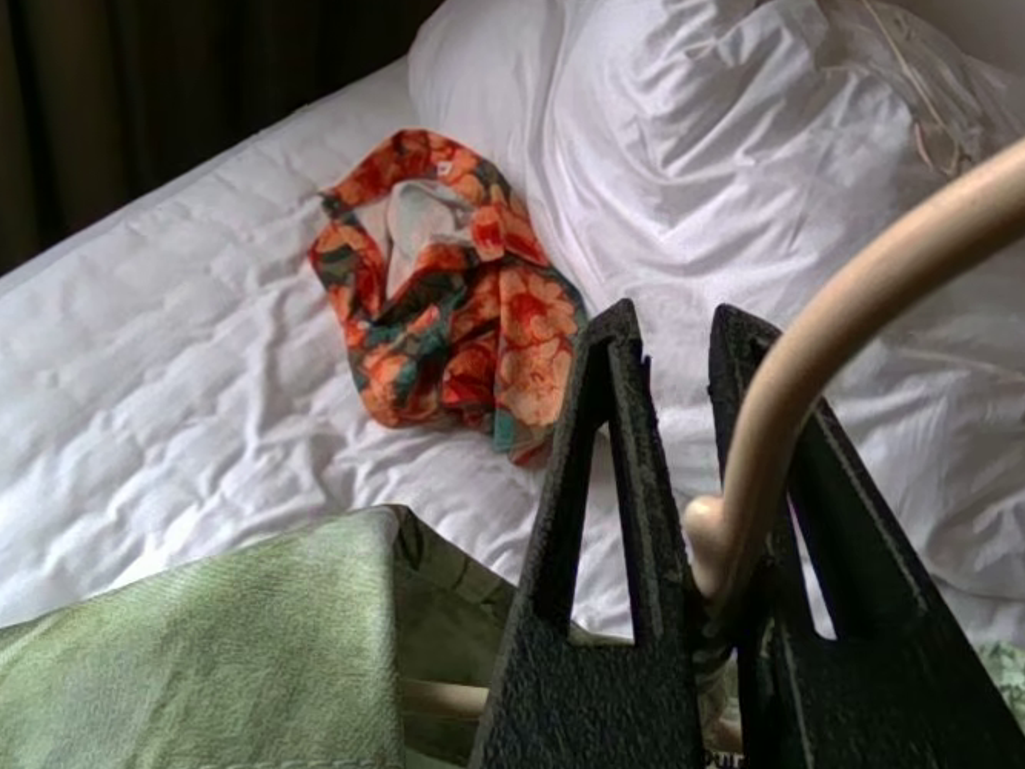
Input: Tell me the width of the orange patterned garment in the real world. Tell me briefly.
Output: 0.227 m
